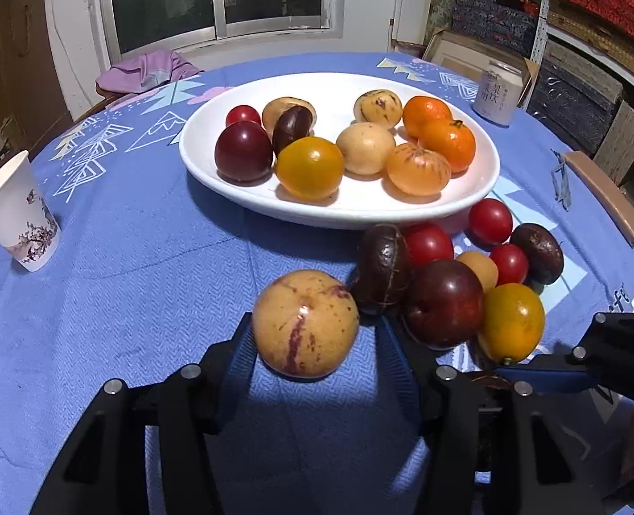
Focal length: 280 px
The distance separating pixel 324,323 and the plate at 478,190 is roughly 115 millimeters.
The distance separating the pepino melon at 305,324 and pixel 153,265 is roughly 109 millimeters.
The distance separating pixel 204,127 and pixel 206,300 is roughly 148 millimeters.
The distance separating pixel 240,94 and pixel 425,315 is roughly 261 millimeters.
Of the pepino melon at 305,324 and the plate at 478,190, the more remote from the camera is the plate.
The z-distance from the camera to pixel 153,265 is 144 millimeters.
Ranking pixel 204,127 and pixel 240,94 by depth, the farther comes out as pixel 240,94.
